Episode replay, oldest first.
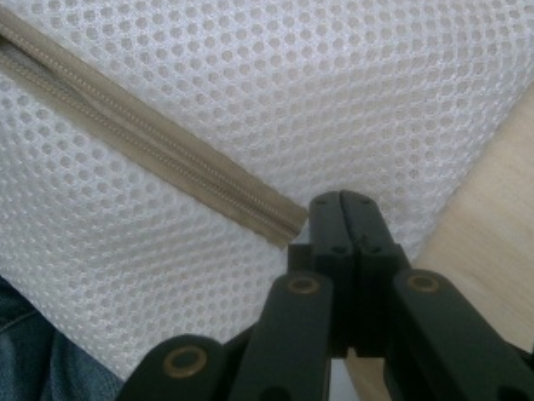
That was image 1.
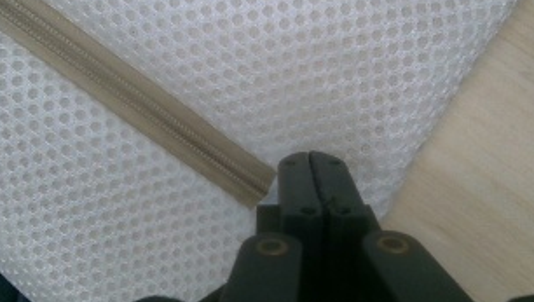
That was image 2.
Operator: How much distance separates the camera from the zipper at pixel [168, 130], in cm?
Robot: ~10.2 centimetres
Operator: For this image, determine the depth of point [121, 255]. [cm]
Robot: ~9.6 centimetres
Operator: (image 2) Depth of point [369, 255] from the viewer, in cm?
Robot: ~6.1 centimetres
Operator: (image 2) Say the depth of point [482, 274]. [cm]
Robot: ~10.5 centimetres
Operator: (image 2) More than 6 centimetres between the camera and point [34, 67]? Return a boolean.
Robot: true
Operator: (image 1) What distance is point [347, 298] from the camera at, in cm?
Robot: ~7.0 centimetres
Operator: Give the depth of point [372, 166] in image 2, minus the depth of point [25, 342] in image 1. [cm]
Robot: -12.5 centimetres
